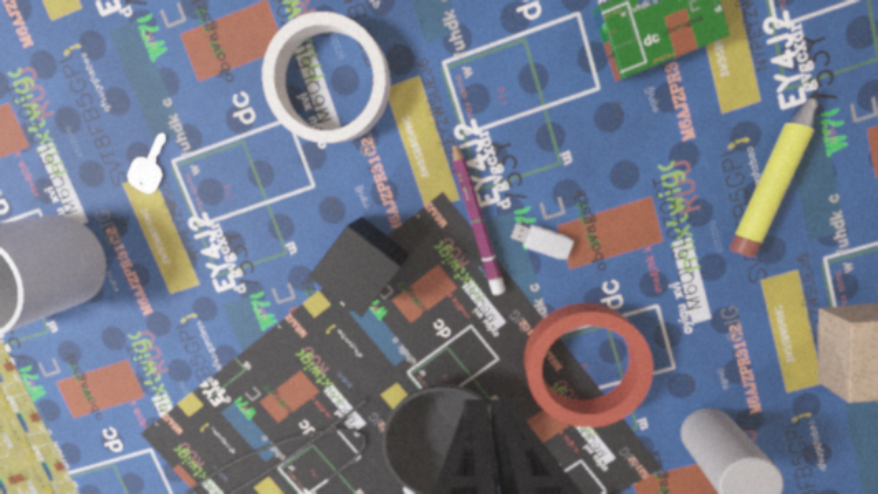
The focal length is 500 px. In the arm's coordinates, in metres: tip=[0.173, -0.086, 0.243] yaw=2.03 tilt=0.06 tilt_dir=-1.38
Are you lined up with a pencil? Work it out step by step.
Pencil: at (478, 221)
Spot straight below the gripper: (479, 234)
Gap right in the image ≈ -0.001 m
Gap up in the image ≈ 0.011 m
Image right, in the arm's axes = (cos(yaw), sin(yaw)) = (cos(2.03), sin(2.03)) = (-0.443, 0.896)
Image up, in the arm's axes = (-sin(yaw), cos(yaw)) = (-0.896, -0.443)
Move = gap right × image right + gap up × image up = -0.001 × (-0.443, 0.896) + 0.011 × (-0.896, -0.443) = (-0.009, -0.006) m
Goal = tip + move = (0.173, -0.086) + (-0.009, -0.006) = (0.164, -0.092) m
Length of the move = √((-0.009)² + (-0.006)²) = 0.011 m
Lined up (within 0.02 m)? 0.011 < 0.02, so yes
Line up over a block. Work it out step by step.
Block: at (360, 265)
Spot straight below the gripper: (479, 234)
Gap right in the image ≈ -0.088 m
Gap up in the image ≈ -0.016 m
Image right, in the arm's axes = (cos(yaw), sin(yaw)) = (cos(2.03), sin(2.03)) = (-0.443, 0.896)
Image up, in the arm's axes = (-sin(yaw), cos(yaw)) = (-0.896, -0.443)
Move = gap right × image right + gap up × image up = -0.088 × (-0.443, 0.896) + (-0.016) × (-0.896, -0.443) = (0.053, -0.072) m
Goal = tip + move = (0.173, -0.086) + (0.053, -0.072) = (0.226, -0.158) m
Length of the move = √(0.053² + (-0.072)²) = 0.089 m
Lined up to begin with (within 0.02 m)? 0.089 ≥ 0.02, so no
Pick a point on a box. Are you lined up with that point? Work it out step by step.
Box: at (656, 30)
Spot straight below the gripper: (479, 234)
Gap right in the image ≈ 0.124 m
Gap up in the image ≈ 0.146 m
Image right, in the arm's axes = (cos(yaw), sin(yaw)) = (cos(2.03), sin(2.03)) = (-0.443, 0.896)
Image up, in the arm's axes = (-sin(yaw), cos(yaw)) = (-0.896, -0.443)
Move = gap right × image right + gap up × image up = 0.124 × (-0.443, 0.896) + 0.146 × (-0.896, -0.443) = (-0.186, 0.046) m
Goal = tip + move = (0.173, -0.086) + (-0.186, 0.046) = (-0.013, -0.040) m
Length of the move = √((-0.186)² + 0.046²) = 0.192 m
Lined up (within 0.02 m)? 0.192 ≥ 0.02, so no
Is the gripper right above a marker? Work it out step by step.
Marker: at (775, 180)
Spot straight below the gripper: (479, 234)
Gap right in the image ≈ 0.218 m
Gap up in the image ≈ 0.041 m
Image right, in the arm's axes = (cos(yaw), sin(yaw)) = (cos(2.03), sin(2.03)) = (-0.443, 0.896)
Image up, in the arm's axes = (-sin(yaw), cos(yaw)) = (-0.896, -0.443)
Move = gap right × image right + gap up × image up = 0.218 × (-0.443, 0.896) + 0.041 × (-0.896, -0.443) = (-0.133, 0.177) m
Goal = tip + move = (0.173, -0.086) + (-0.133, 0.177) = (0.040, 0.091) m
Length of the move = √((-0.133)² + 0.177²) = 0.221 m
Lined up (within 0.02 m)? 0.221 ≥ 0.02, so no
